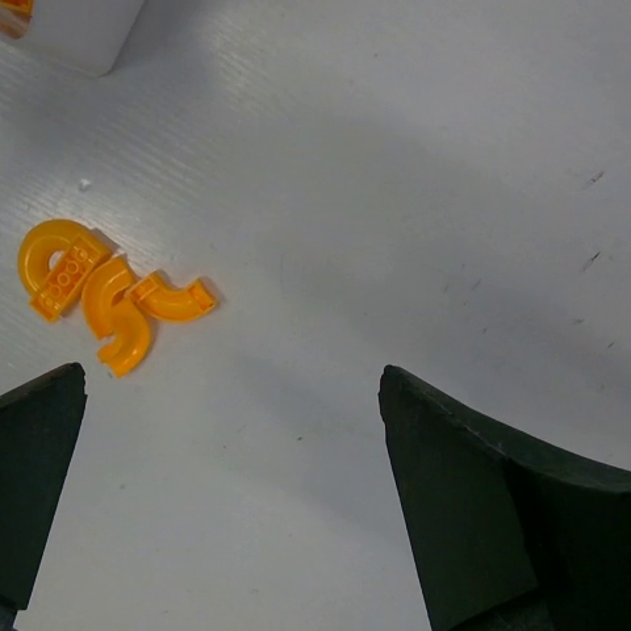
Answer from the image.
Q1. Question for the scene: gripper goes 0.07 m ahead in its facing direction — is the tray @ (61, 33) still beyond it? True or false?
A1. True.

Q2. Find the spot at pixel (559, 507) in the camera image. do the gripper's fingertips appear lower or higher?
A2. Higher.

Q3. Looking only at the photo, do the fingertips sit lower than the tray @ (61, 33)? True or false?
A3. True.

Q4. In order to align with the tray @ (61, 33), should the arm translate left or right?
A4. Left.

